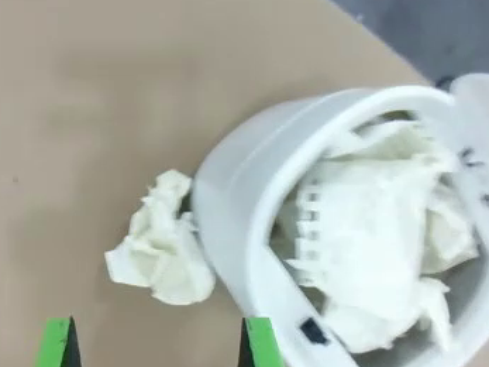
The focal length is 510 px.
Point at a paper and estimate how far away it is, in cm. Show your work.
Location: (158, 257)
Opposite edges: (142, 197), (169, 304)
Span in the image = √((169 - 142)² + (304 - 197)²) = 110 px
Physical span ≈ 6.5 cm
Depth = focal length × physical span / span in the image = 510 × 6.5 / 110 = 30.1 cm
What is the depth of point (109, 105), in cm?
29.5
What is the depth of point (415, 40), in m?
1.275
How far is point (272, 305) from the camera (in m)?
0.194
